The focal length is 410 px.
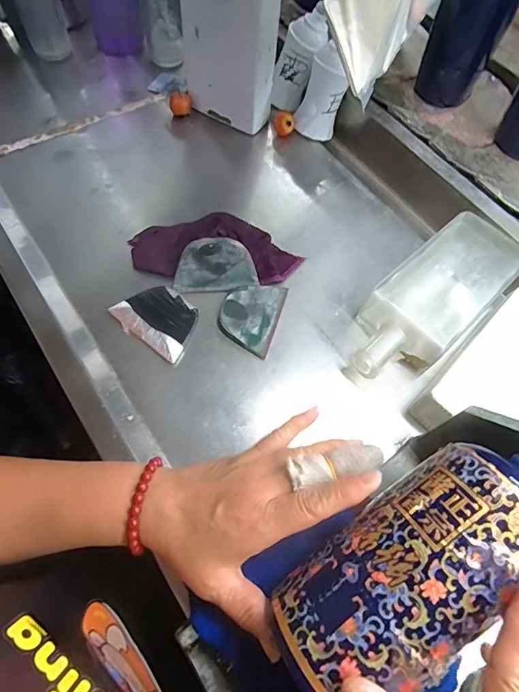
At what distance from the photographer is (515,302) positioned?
0.397 meters

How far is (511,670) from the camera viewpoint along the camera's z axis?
183 millimetres

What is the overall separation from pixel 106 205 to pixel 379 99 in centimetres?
36.5

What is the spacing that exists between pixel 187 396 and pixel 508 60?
697mm

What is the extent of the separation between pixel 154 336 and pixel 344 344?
0.618 ft

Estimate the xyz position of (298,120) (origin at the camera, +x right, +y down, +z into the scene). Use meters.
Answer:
(0.052, -0.300, 0.544)

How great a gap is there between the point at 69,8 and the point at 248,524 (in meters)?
0.752

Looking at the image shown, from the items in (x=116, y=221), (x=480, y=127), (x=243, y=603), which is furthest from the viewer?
(x=480, y=127)

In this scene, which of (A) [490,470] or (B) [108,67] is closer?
(A) [490,470]

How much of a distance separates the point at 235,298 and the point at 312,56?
0.332m

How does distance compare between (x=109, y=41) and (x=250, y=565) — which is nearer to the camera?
(x=250, y=565)

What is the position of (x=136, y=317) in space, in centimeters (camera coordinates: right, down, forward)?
(-12.1, -2.9, 40.2)

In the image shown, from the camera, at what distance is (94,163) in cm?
50.2

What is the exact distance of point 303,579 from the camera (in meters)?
0.237

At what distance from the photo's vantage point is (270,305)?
1.377 ft

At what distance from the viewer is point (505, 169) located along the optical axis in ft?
1.667

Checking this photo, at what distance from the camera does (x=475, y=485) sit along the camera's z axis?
0.729 feet

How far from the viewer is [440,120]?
0.540 metres

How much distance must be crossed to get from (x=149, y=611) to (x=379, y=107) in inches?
23.49

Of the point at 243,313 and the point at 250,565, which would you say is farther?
the point at 243,313

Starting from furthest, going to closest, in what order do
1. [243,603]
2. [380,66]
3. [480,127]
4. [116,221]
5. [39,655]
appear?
[480,127] → [116,221] → [380,66] → [243,603] → [39,655]

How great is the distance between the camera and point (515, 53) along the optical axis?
0.611 m

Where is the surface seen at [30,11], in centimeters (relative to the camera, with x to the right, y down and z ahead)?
(-29.7, -43.6, 53.1)
